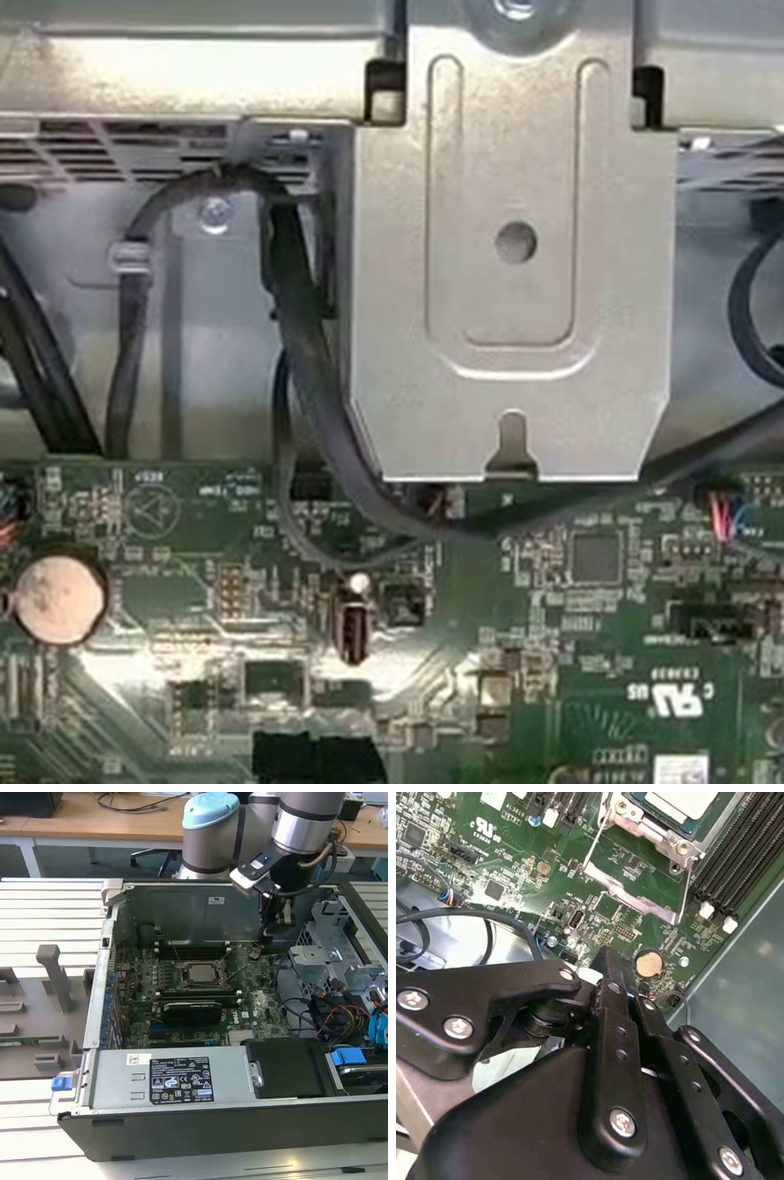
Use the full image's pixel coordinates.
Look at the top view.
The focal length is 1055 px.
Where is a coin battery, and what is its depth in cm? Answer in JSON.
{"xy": [57, 593], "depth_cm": 23.5}
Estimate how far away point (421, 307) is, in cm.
15.6
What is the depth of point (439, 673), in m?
0.246
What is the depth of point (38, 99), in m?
0.155
